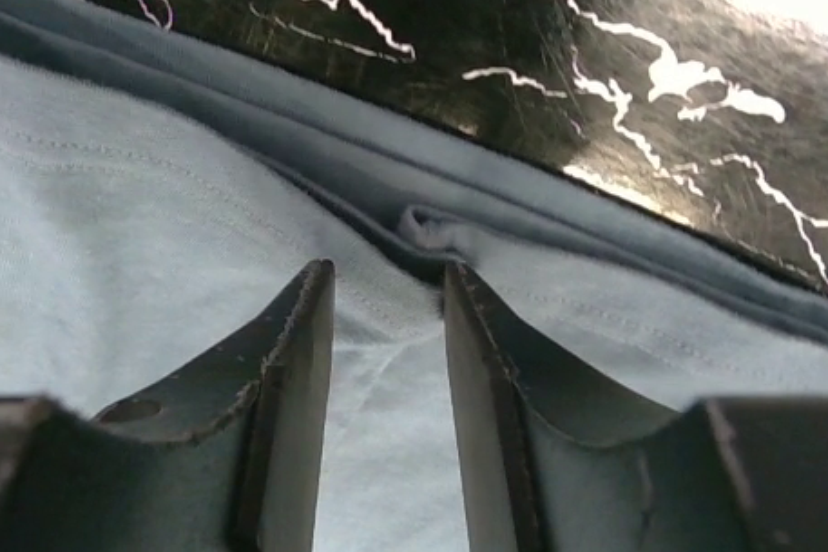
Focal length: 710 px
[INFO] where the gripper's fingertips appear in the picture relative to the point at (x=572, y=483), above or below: above
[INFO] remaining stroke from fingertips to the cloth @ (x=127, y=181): 1.7 centimetres
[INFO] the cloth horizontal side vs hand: left
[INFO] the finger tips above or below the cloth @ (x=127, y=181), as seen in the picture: below
